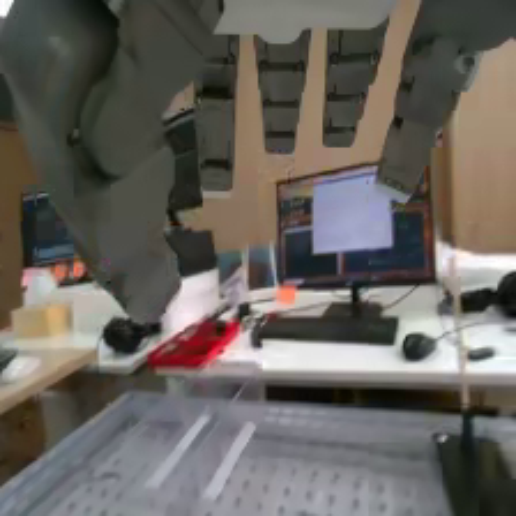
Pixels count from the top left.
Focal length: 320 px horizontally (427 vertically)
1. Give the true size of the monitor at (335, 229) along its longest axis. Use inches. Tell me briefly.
Roughly 20.1 in.
